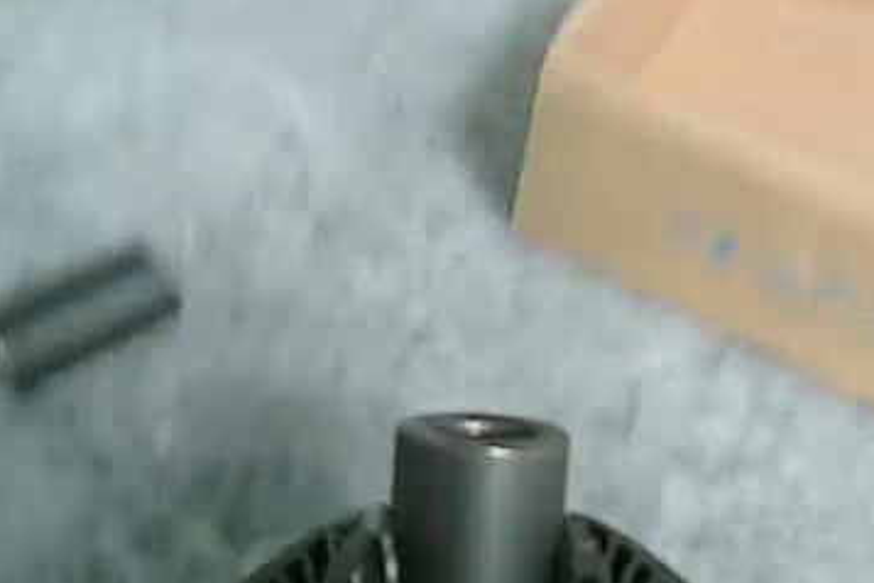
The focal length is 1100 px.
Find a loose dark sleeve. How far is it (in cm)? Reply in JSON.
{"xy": [77, 312], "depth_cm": 20.4}
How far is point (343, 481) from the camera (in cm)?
20.2
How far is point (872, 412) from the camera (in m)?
0.233
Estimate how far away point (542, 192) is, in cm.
23.2
